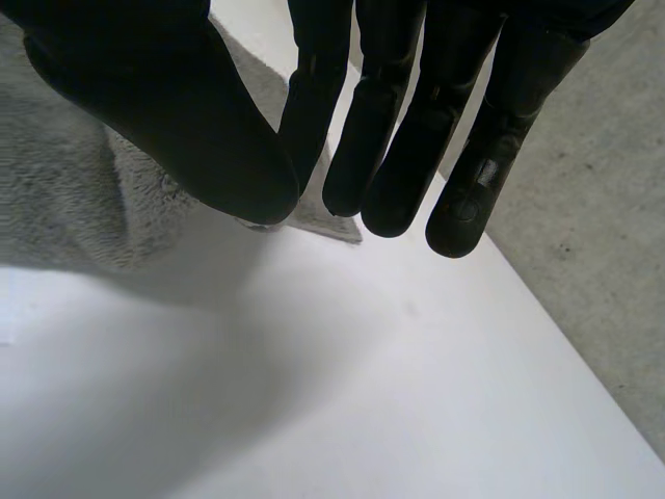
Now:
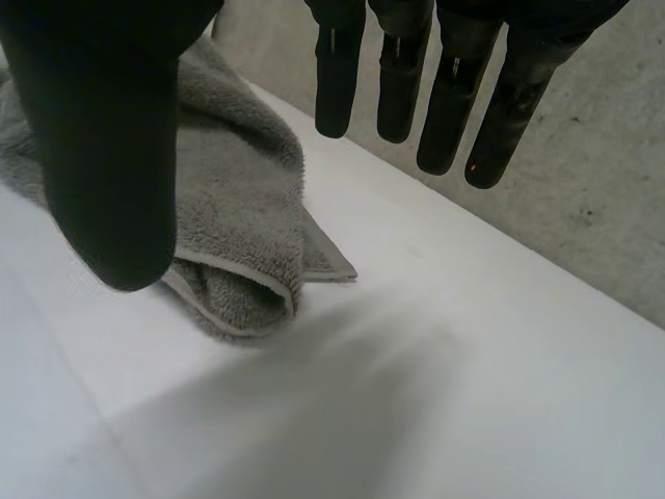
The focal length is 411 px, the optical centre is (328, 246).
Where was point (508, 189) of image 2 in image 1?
[510, 207]
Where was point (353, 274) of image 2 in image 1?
[359, 239]
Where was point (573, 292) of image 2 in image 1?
[525, 309]
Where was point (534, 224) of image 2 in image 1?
[520, 242]
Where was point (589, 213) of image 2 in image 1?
[567, 250]
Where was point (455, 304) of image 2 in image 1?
[426, 287]
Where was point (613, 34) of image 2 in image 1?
[650, 105]
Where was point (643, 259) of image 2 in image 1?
[593, 302]
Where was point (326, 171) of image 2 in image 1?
hidden
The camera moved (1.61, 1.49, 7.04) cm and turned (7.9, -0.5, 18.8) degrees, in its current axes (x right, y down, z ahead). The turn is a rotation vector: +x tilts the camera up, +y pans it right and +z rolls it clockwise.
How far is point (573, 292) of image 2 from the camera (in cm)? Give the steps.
Match in image 1: (525, 309)
Lens distortion: small
Corrected for the turn = (525, 309) rotated by (-7.9, 0.5, -18.8) degrees = (553, 298)
Parallax in x = 553 − 573 = -20 px
Pixels from centre = 553 − 328 = 225 px
Depth = (focal length × move right − pixels from centre × move ahead) ÷ parallax = (411 × 1.61 − 225 × 7.04) ÷ (-20) = (661.71 − 1584) ÷ (-20) = -922.29 ÷ (-20) = 46.1 cm
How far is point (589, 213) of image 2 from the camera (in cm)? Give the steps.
Match in image 1: (567, 250)
Lens distortion: small
Corrected for the turn = (567, 250) rotated by (-7.9, 0.5, -18.8) degrees = (569, 228)
Parallax in x = 569 − 589 = -20 px
Pixels from centre = 569 − 328 = 241 px
Depth = (focal length × move right − pixels from centre × move ahead) ÷ parallax = (411 × 1.61 − 241 × 7.04) ÷ (-20) = (661.71 − 1696.64) ÷ (-20) = -1034.93 ÷ (-20) = 51.7 cm
